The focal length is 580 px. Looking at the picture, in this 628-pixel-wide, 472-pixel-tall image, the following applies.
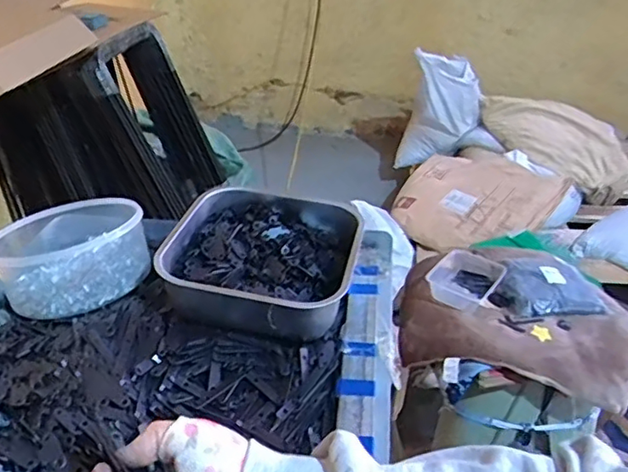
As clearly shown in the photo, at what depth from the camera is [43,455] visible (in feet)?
1.359

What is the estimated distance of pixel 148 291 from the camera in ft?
1.859

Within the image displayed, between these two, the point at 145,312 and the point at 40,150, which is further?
the point at 40,150

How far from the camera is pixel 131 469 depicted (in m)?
0.344

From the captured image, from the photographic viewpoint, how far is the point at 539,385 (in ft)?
3.058

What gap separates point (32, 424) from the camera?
43.1 centimetres

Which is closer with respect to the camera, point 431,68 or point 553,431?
point 553,431

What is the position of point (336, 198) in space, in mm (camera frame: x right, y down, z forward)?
(115, -194, 2969)

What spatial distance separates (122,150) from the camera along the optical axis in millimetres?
1567

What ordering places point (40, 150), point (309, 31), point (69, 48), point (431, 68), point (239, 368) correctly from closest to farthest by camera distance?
point (239, 368) → point (69, 48) → point (40, 150) → point (431, 68) → point (309, 31)

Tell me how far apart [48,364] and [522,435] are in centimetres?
79.4

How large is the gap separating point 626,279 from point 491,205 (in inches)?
17.89

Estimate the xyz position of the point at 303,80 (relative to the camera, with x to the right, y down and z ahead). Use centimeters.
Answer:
(-5.3, -77.2, 288.6)

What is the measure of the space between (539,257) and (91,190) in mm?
1177

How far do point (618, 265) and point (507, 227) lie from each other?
35.2 centimetres

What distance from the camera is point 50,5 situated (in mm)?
1679

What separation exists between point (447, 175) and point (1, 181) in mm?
1448

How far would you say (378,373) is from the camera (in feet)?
1.626

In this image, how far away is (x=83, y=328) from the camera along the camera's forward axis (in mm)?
521

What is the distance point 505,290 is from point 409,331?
0.197 meters

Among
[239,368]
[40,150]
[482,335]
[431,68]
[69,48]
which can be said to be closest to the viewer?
[239,368]

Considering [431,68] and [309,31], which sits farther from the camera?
[309,31]

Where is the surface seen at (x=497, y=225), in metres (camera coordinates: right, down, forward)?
(0.615, -0.036, 1.945)
